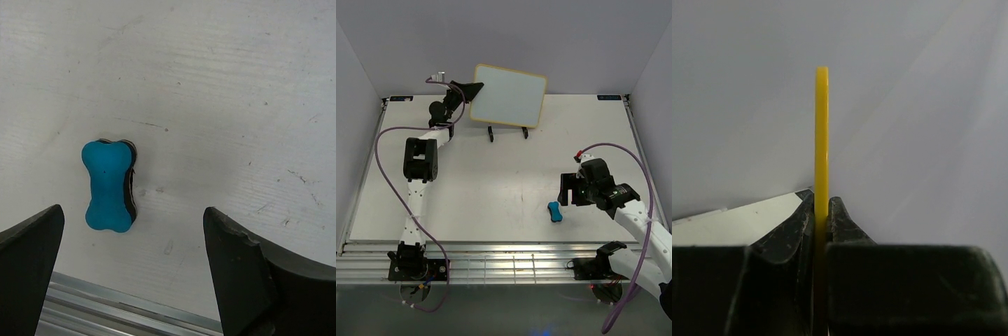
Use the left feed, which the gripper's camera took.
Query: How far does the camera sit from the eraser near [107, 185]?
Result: I'd say 0.219 m.
